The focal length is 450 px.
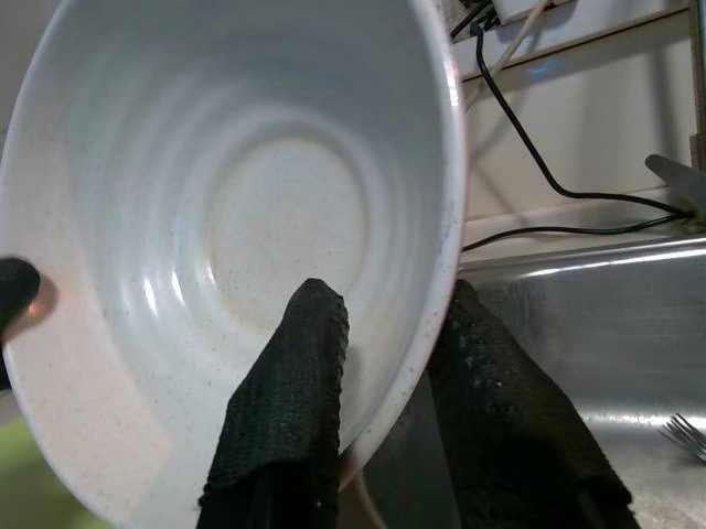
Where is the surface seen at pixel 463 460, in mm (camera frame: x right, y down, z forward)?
(17, 31, 67)

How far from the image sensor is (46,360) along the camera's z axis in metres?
0.15

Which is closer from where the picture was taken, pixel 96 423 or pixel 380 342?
pixel 380 342

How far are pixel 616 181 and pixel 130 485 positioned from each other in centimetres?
51.6

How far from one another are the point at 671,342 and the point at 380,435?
42.6 cm

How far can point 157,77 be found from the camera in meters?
0.16

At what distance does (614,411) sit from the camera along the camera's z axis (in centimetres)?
41.3

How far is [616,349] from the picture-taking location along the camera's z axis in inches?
16.19

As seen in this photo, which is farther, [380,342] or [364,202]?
[364,202]

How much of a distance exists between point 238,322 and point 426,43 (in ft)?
0.39

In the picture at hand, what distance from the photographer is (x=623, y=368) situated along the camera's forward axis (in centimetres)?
41.1

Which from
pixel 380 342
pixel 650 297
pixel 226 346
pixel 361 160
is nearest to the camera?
pixel 380 342

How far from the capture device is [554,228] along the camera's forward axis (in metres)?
0.49

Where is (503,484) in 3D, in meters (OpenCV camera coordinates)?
(0.021, 0.032, 0.061)

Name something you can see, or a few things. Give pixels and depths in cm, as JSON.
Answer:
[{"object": "fork", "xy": [686, 432], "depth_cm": 38.4}]

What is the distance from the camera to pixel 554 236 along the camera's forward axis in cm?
49.3

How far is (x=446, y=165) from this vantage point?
7.4 cm
